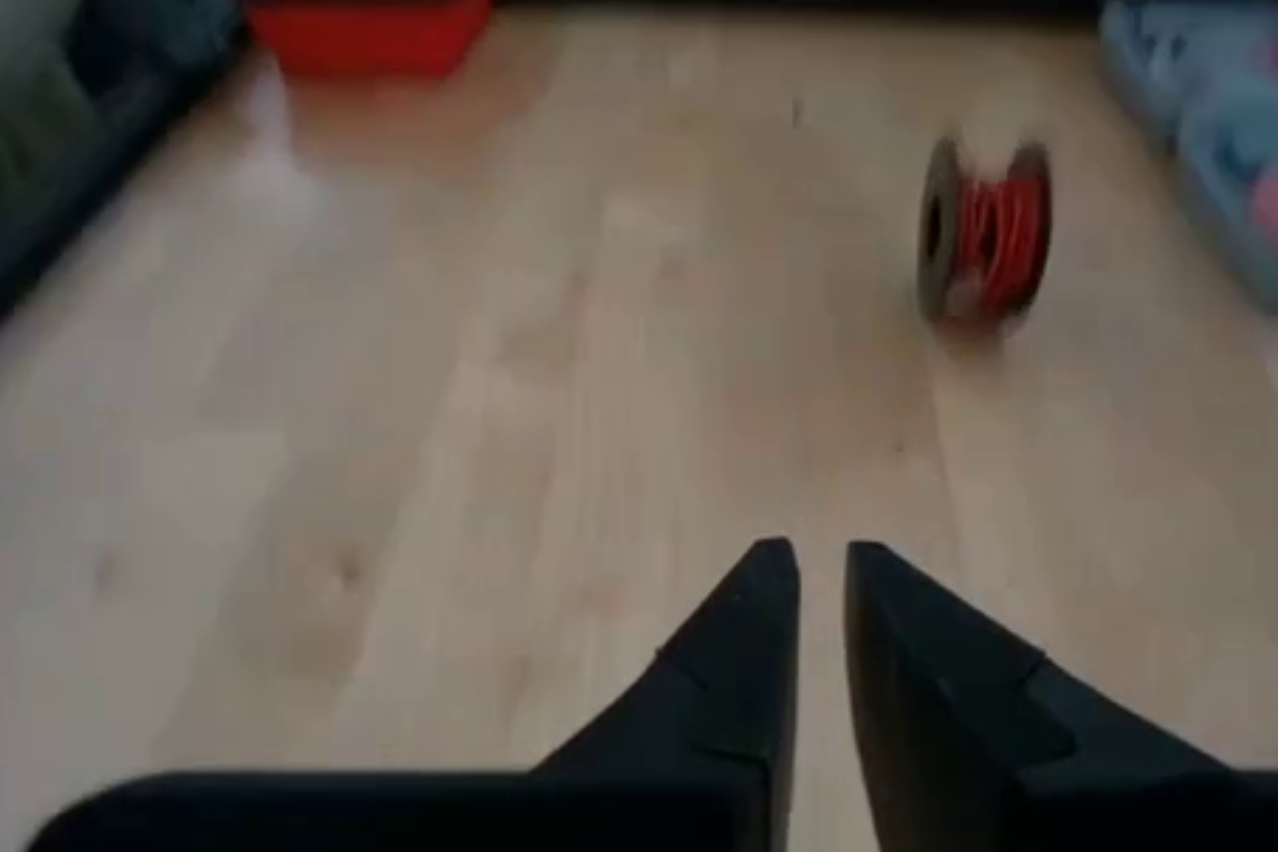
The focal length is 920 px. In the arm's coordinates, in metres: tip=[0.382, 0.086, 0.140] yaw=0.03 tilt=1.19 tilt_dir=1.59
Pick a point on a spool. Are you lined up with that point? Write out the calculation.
Spool: at (983, 221)
Going straight down, the gripper lands: below the picture
Gap right in the picture ≈ 0.078 m
Gap up in the picture ≈ 0.224 m
Picture right, in the arm's axes = (cos(yaw), sin(yaw)) = (cos(0.03), sin(0.03)) = (1.000, 0.030)
Picture up, in the arm's axes = (-sin(yaw), cos(yaw)) = (-0.030, 1.000)
Move = gap right × picture right + gap up × picture up = 0.078 × (1.000, 0.030) + 0.224 × (-0.030, 1.000) = (0.071, 0.226) m
New position = tip + move = (0.382, 0.086) + (0.071, 0.226) = (0.453, 0.312) m
Distance to move = √(0.071² + 0.226²) = 0.237 m
Lined up (within 0.02 m)? 0.237 ≥ 0.02, so no
